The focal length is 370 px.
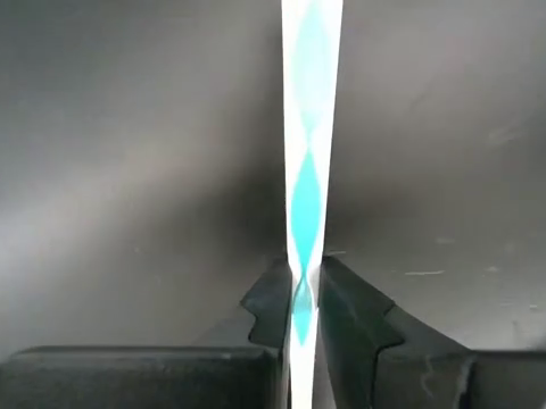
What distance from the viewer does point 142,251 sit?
0.14 metres

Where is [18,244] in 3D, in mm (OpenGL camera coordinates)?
(-94, -15, -133)

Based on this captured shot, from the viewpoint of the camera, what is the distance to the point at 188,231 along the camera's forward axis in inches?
5.31

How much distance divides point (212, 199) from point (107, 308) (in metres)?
0.06

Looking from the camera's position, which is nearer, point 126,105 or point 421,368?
point 421,368

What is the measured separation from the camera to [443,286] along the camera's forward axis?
14.2 centimetres

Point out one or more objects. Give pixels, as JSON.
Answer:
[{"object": "teal-patterned handle", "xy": [305, 170]}]

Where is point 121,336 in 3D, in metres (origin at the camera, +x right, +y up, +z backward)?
(-0.059, -0.052, -0.141)

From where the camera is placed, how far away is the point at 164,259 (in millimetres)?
136

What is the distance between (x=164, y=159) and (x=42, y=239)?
0.179 ft

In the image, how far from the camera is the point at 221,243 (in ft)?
0.45

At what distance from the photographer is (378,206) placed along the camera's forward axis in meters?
0.14

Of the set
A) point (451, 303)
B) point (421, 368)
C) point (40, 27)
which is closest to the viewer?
point (421, 368)

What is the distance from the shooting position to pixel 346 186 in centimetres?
13.4

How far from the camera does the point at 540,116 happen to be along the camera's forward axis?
13.3 cm

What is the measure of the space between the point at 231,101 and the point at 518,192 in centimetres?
11.0

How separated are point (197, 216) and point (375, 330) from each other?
0.09 m

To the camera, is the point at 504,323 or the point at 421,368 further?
the point at 504,323
